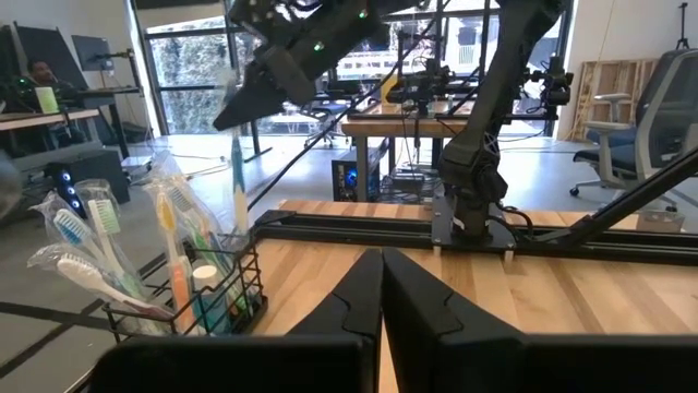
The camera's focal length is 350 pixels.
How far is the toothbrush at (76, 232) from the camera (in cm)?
26.2
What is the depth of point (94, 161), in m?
3.040
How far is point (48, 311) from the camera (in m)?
1.841
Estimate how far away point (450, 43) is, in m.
3.863
